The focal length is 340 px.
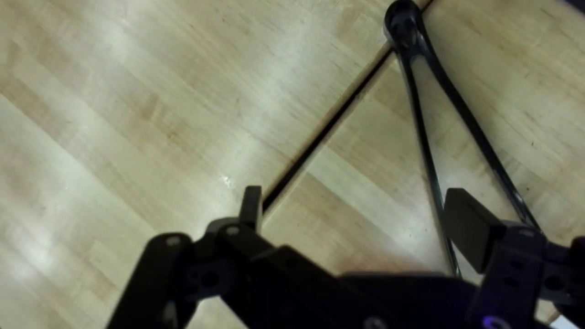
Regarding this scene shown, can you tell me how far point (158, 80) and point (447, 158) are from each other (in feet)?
0.809

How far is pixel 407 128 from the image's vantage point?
256 millimetres

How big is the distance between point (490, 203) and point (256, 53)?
0.704ft

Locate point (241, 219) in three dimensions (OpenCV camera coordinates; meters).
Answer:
(-0.019, 0.021, 0.128)

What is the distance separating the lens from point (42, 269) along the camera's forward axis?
359 millimetres

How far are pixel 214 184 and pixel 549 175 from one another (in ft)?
0.853

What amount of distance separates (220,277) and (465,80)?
0.222 metres

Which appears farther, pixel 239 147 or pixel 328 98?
pixel 239 147

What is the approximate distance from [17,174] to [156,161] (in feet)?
0.536

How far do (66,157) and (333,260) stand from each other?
0.273 metres

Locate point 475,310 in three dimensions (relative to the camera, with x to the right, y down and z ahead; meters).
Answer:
(0.040, 0.032, 0.074)

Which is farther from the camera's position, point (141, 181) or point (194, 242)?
point (141, 181)

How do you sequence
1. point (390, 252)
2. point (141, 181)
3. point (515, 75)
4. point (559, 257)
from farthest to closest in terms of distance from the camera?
point (141, 181)
point (390, 252)
point (515, 75)
point (559, 257)

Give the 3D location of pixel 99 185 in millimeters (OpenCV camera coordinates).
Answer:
(-187, 20, 324)

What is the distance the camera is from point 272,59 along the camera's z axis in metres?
0.270

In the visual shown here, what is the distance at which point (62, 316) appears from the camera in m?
0.363

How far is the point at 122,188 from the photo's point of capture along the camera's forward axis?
319 millimetres

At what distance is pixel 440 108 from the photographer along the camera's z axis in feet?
0.817

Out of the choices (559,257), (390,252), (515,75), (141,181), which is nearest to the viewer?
(559,257)

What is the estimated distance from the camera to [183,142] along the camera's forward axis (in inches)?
11.70

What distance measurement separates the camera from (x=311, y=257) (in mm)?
288

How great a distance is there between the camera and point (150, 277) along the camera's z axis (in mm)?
90

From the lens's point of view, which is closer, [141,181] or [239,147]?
[239,147]
